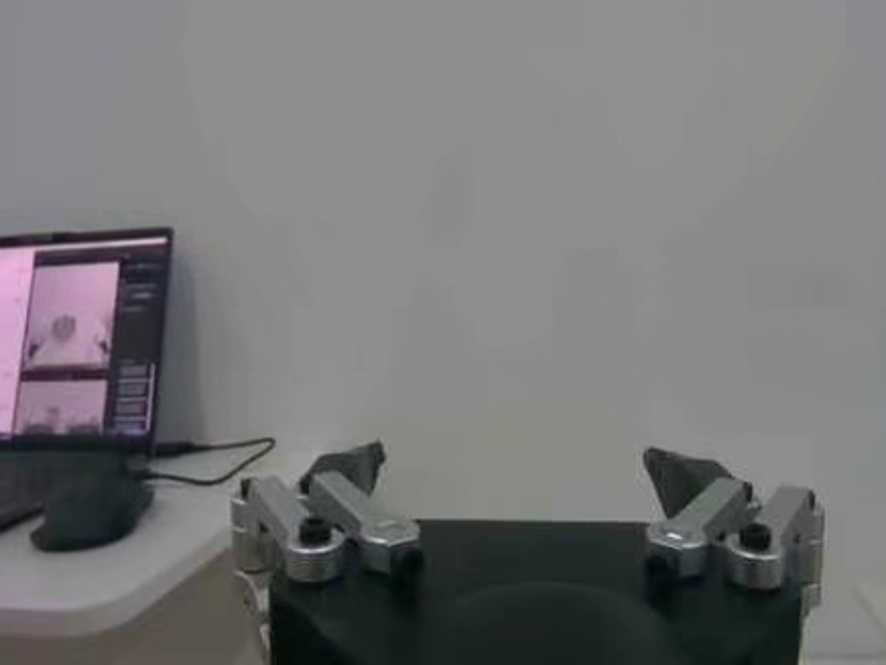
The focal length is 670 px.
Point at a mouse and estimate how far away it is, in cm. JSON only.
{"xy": [92, 515], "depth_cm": 48.3}
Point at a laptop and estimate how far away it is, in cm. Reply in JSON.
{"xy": [15, 415], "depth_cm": 72.6}
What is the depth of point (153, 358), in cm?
71.1
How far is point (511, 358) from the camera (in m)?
0.691
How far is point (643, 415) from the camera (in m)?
0.666
